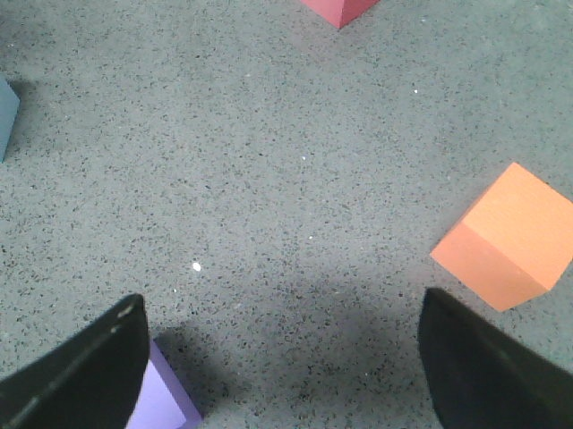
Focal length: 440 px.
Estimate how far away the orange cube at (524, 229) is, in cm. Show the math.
Actual span: about 8.2 cm
Opposite edges: (474, 291), (556, 191)
Span in pixels = sqrt((556 - 474)^2 + (291 - 191)^2) = 129 px
Distance = focal length * actual span / span in pixels = 440 * 8.2 / 129 = 28.0 cm
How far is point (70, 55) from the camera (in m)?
0.385
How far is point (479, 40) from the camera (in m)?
0.415
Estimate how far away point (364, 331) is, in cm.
29.5
